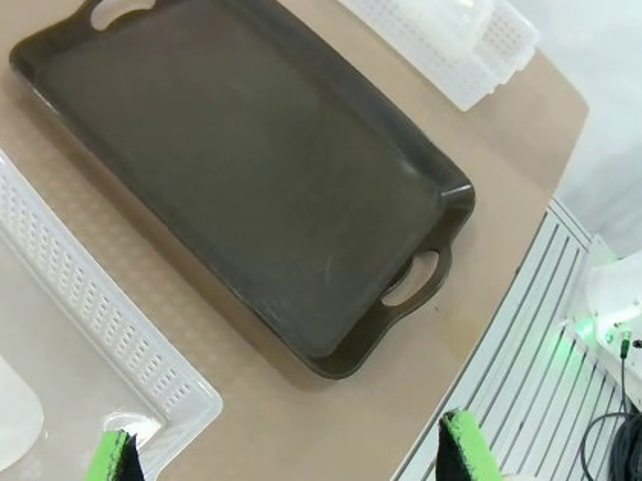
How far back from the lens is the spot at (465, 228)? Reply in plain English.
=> That's 0.57 m.
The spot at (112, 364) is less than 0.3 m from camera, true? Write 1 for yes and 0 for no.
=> 0
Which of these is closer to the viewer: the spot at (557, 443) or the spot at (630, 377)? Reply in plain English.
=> The closer one is the spot at (557, 443).
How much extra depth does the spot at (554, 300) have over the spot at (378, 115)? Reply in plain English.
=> 0.25 m more distance.
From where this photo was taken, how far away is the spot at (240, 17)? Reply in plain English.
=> Depth: 0.56 m.
